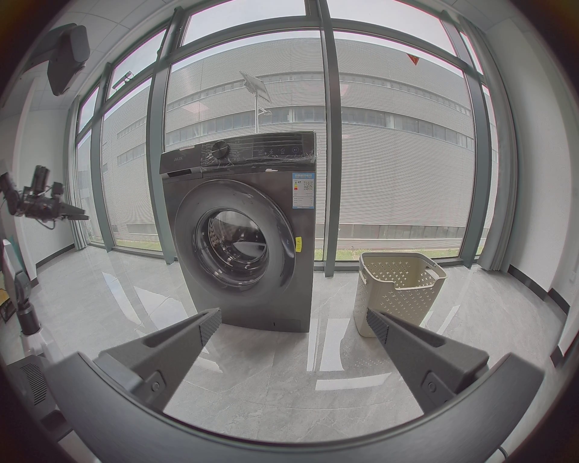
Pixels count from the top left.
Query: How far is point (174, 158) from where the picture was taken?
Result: 0.463 metres.
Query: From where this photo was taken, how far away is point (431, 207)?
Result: 1.006 metres.
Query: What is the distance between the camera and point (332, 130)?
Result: 0.828 metres.
